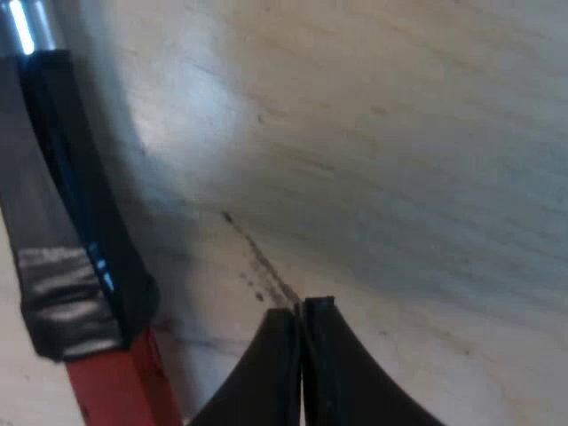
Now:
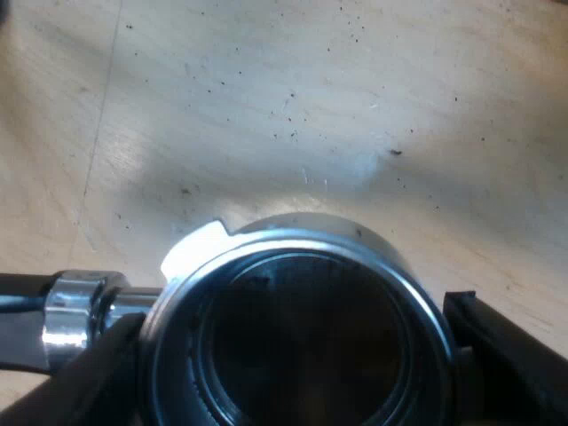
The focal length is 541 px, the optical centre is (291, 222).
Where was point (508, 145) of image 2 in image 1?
out of view
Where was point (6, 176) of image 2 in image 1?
out of view
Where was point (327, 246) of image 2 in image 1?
out of view
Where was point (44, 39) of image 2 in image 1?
out of view
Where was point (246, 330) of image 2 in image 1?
out of view
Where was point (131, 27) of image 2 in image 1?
out of view
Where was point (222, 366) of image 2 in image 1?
out of view
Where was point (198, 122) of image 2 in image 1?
out of view
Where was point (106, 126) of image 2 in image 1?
out of view
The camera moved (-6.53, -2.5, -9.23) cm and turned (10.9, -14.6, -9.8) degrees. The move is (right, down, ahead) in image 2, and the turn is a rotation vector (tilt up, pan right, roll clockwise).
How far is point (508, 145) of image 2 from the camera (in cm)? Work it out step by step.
Same point in image 1: out of view, so can't triangulate
Estimated depth ~ 22.1 cm
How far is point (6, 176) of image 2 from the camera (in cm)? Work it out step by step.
Same point in image 1: out of view, so can't triangulate
Estimated depth ~ 29.9 cm
